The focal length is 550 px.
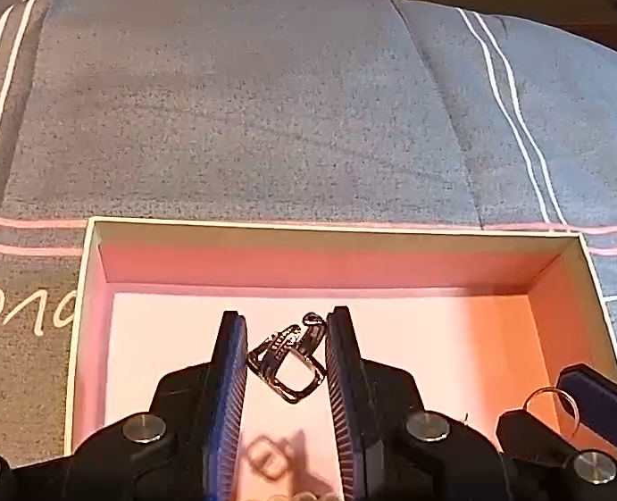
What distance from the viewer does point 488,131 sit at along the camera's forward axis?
310mm

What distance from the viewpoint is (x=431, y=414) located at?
8.6 cm

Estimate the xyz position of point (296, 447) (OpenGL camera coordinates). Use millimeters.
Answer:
(-4, -76, -200)

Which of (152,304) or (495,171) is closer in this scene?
(152,304)

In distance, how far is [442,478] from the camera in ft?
0.240

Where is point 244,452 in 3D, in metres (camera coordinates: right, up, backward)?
(-0.023, -0.076, -0.196)

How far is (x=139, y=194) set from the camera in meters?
0.245

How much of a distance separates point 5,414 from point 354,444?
0.163 m

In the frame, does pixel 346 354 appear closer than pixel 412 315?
Yes

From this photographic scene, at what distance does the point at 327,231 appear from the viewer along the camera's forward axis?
192 mm

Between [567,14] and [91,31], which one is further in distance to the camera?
[567,14]

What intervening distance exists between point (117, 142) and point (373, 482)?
0.225 m

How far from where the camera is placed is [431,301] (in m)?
0.244

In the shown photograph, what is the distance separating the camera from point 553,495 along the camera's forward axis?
73mm

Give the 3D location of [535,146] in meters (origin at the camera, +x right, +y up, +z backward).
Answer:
(0.140, 0.061, -0.313)

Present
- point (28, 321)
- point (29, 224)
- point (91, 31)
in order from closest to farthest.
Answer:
point (28, 321) < point (29, 224) < point (91, 31)

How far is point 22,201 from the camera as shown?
0.758 ft

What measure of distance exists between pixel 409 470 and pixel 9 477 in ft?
0.201

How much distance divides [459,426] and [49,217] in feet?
0.685

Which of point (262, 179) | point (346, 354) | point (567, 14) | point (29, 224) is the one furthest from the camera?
point (567, 14)

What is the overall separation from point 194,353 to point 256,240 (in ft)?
0.176

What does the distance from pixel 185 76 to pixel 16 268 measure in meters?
0.140

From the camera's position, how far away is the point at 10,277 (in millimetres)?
212
